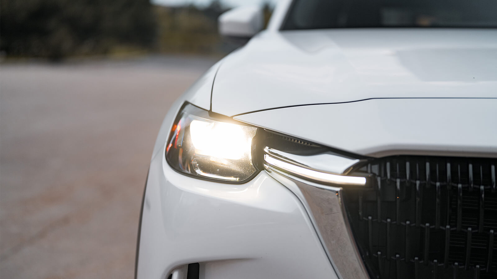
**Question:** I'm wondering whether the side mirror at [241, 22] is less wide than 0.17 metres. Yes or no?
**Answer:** no

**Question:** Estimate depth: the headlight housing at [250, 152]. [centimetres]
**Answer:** 162.6 centimetres

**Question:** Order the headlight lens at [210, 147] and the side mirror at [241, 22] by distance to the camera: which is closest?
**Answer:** the headlight lens

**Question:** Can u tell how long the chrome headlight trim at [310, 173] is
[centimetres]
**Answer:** 28.0 centimetres

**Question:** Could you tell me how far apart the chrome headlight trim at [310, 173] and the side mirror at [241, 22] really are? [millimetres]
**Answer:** 1845 millimetres

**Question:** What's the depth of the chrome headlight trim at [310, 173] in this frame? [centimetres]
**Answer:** 152.9 centimetres

